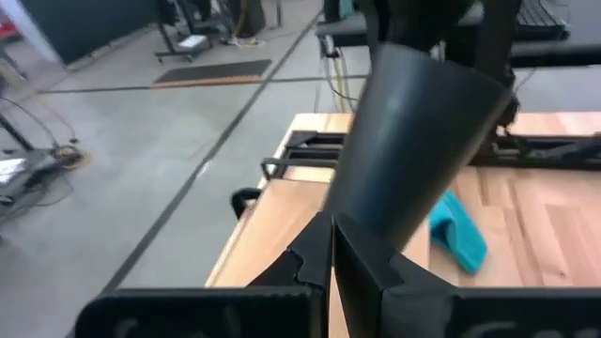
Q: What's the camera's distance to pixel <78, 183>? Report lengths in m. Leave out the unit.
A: 2.30
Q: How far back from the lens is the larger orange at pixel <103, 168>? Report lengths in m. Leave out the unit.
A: No larger orange visible.
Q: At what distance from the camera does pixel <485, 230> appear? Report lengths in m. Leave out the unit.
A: 0.45
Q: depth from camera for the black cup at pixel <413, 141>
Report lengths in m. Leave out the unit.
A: 0.15
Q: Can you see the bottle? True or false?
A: False.
